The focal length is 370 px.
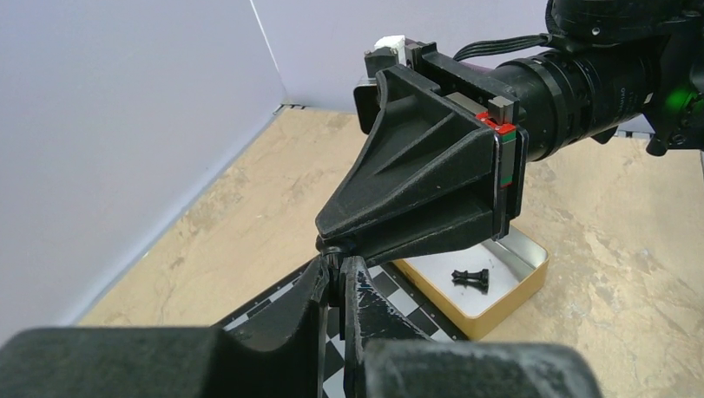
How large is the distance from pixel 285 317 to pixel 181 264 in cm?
51.9

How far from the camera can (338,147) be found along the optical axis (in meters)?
0.664

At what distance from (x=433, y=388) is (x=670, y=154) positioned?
0.621 meters

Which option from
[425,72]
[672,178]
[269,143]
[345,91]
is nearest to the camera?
[425,72]

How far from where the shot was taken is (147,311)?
497mm

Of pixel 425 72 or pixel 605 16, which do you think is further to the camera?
pixel 425 72

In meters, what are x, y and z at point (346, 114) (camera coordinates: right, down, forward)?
(-0.010, -0.167, 0.738)

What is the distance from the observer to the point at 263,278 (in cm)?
49.1

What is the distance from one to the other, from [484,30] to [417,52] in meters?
0.427

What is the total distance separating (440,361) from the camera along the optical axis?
32mm

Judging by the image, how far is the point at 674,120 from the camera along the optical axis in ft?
0.632

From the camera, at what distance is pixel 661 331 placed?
0.338m

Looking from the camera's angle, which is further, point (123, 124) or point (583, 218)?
point (123, 124)

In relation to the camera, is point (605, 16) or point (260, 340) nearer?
point (260, 340)

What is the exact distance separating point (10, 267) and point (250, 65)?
19.85 inches

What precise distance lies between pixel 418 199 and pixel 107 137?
0.547 meters

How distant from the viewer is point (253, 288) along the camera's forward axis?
19.06 inches

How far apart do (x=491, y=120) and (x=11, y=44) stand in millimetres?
545

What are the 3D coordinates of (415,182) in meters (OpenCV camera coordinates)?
(0.025, -0.007, 0.149)

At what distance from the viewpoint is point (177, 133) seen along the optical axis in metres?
0.635

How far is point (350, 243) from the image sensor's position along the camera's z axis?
0.510 ft

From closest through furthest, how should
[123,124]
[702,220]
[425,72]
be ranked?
[425,72] < [702,220] < [123,124]

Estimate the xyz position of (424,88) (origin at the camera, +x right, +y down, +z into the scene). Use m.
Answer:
(0.037, -0.056, 0.189)
